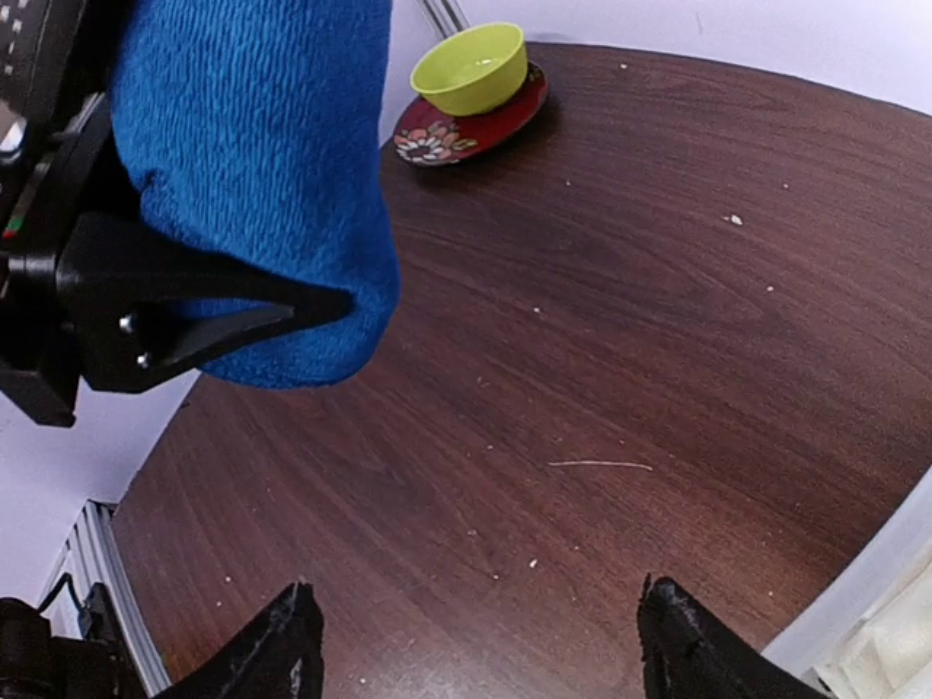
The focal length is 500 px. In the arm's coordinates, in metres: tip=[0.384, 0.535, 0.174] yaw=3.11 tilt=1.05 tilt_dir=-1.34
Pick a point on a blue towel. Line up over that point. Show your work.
Blue towel: at (248, 102)
Where the gripper would land: (611, 616)
Offset right in the picture ≈ -0.007 m
Offset up in the picture ≈ 0.071 m
Picture right, in the arm's axes = (cos(yaw), sin(yaw)) = (cos(3.11), sin(3.11)) = (-1.000, 0.032)
Picture up, in the arm's axes = (-sin(yaw), cos(yaw)) = (-0.032, -1.000)
Move = offset right · picture right + offset up · picture up = -0.007 · (-1.000, 0.032) + 0.071 · (-0.032, -1.000) = (0.005, -0.071) m
Goal = tip + move = (0.384, 0.535) + (0.005, -0.071) = (0.389, 0.464) m
Length of the move = √(0.005² + (-0.071)²) = 0.071 m
Lined up to begin with (within 0.02 m)? 0.071 ≥ 0.02, so no
